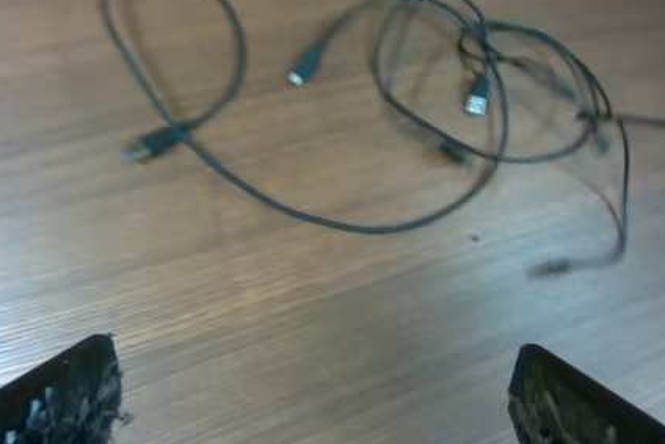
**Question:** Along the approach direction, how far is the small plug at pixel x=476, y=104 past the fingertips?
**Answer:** 34 cm.

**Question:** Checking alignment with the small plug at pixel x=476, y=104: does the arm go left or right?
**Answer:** Right.

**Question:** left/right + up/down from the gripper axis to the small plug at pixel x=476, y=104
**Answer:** 13 cm right; 5 cm down.

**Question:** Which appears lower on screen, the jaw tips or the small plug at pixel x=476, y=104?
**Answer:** The jaw tips.

